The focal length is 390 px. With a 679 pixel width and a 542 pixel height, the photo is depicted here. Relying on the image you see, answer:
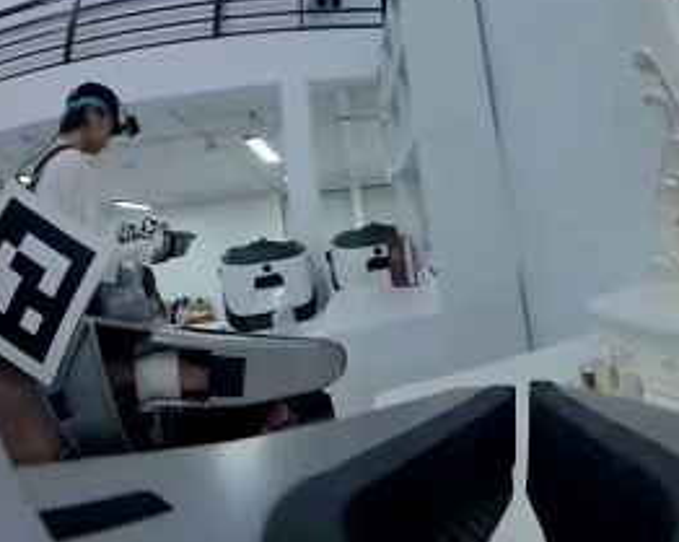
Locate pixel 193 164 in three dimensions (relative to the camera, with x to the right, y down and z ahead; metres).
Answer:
(-1.764, -1.166, 4.800)

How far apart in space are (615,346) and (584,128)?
1.418 ft

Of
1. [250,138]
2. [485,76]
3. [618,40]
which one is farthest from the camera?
[250,138]

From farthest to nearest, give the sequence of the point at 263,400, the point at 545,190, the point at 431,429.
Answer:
the point at 545,190
the point at 263,400
the point at 431,429

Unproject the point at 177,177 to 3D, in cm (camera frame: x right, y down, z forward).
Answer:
(-198.7, -103.5, 493.7)

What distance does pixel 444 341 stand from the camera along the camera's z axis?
3.631ft

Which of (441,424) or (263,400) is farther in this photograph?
(263,400)

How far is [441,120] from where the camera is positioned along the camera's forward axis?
40.88 inches

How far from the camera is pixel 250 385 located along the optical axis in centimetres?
19.7

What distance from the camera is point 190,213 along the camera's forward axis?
524.4 cm

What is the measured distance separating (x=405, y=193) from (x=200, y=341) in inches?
61.88

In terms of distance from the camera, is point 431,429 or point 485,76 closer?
point 431,429

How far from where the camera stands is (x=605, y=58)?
468 mm

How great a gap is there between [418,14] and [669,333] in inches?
43.87

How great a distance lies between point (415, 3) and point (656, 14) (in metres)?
0.89

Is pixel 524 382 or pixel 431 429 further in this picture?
pixel 524 382

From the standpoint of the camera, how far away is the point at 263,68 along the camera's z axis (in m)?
3.21

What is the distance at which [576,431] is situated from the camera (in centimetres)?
7.5

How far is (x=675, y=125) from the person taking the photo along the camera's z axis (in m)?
0.31

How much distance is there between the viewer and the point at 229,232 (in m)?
5.19

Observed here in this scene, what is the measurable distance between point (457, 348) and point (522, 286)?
26.0 centimetres

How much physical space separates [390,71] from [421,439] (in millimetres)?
1679

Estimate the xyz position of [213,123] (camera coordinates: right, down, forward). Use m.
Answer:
(-1.388, -1.467, 4.196)
